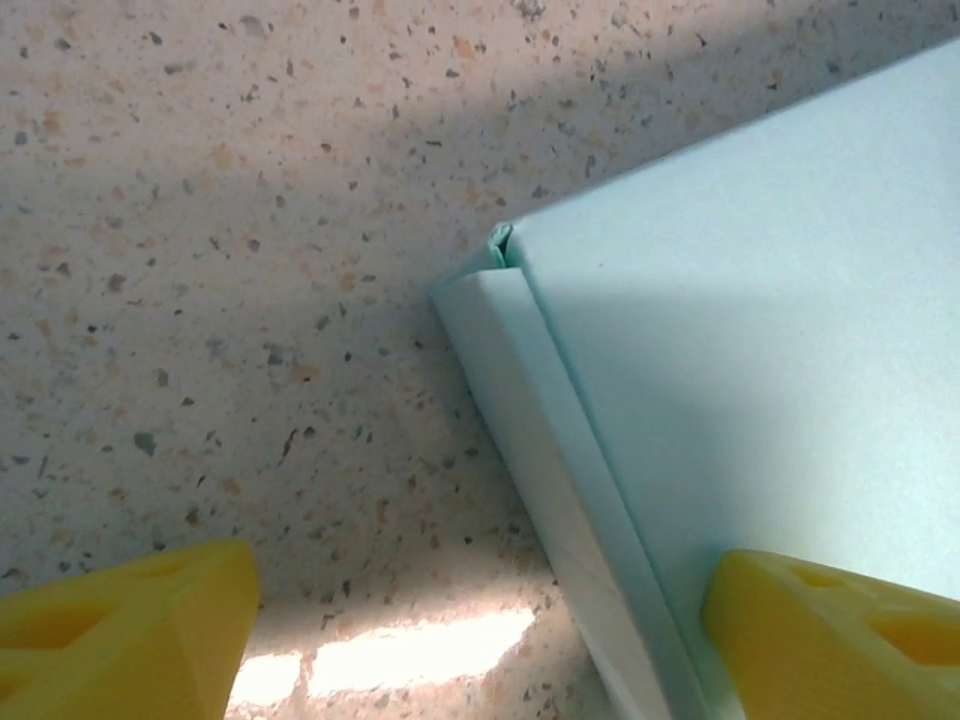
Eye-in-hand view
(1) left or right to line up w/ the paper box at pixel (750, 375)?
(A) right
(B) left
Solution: (A)
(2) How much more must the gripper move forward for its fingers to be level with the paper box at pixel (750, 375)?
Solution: 0.015 m.
